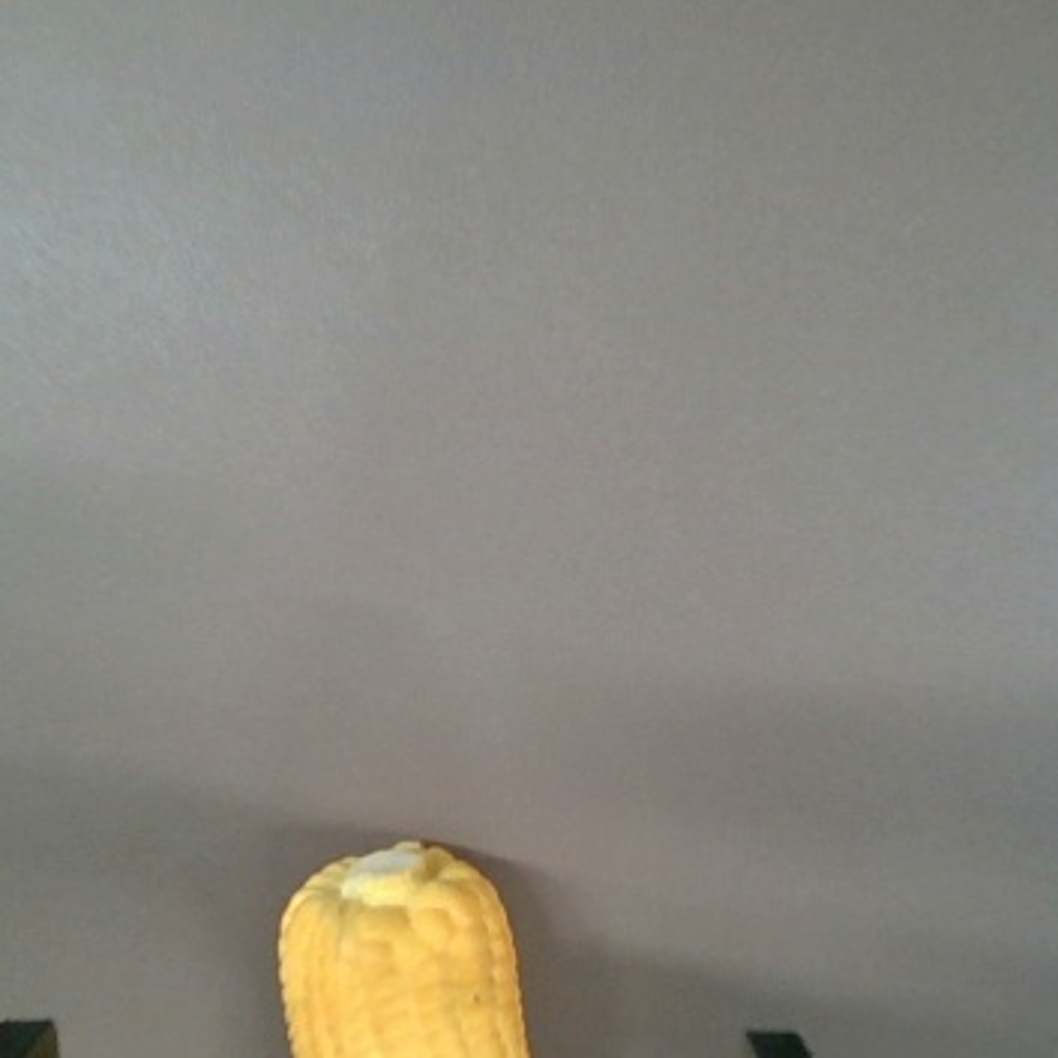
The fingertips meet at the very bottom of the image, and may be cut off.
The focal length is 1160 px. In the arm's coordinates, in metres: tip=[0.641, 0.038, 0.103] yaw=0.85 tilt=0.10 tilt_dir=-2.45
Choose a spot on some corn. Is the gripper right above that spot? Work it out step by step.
Corn: at (397, 942)
Going straight down, the gripper lands at: (470, 882)
Gap right in the image ≈ -0.015 m
Gap up in the image ≈ -0.009 m
Image right, in the arm's axes = (cos(yaw), sin(yaw)) = (cos(0.85), sin(0.85)) = (0.660, 0.751)
Image up, in the arm's axes = (-sin(yaw), cos(yaw)) = (-0.751, 0.660)
Move = gap right × image right + gap up × image up = -0.015 × (0.660, 0.751) + (-0.009) × (-0.751, 0.660) = (-0.003, -0.017) m
New position = tip + move = (0.641, 0.038) + (-0.003, -0.017) = (0.638, 0.021) m
Length of the move = √((-0.003)² + (-0.017)²) = 0.017 m
Lined up (within 0.02 m)? 0.017 < 0.02, so yes
